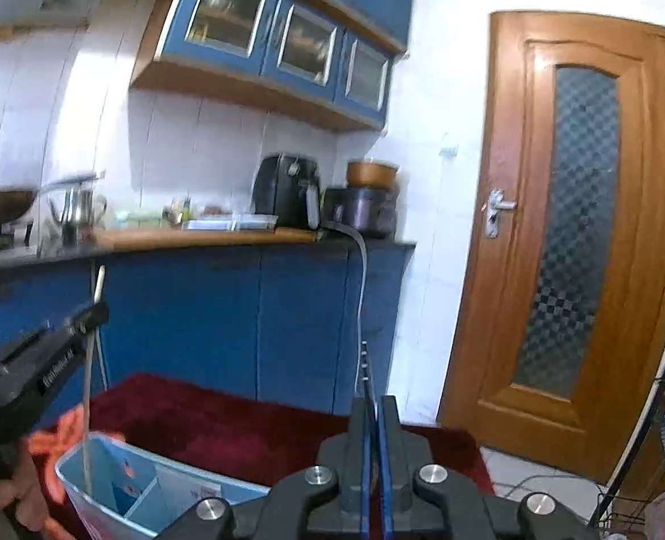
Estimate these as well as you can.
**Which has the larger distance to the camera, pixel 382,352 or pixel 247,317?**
pixel 382,352

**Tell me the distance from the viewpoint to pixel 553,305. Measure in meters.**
1.07

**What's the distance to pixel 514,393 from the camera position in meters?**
1.15

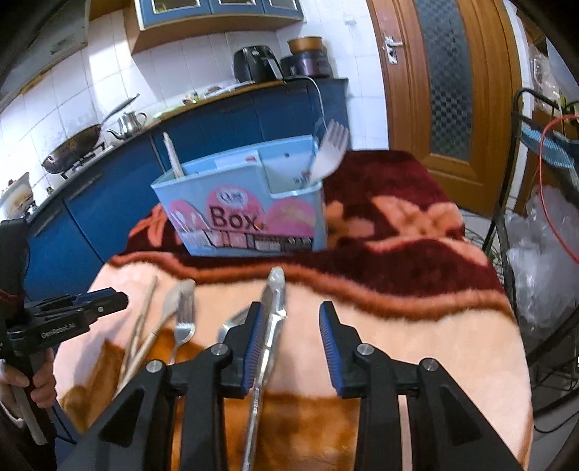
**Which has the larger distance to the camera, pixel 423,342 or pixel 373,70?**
pixel 373,70

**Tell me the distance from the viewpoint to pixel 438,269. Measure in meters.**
0.18

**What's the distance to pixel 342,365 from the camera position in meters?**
0.07

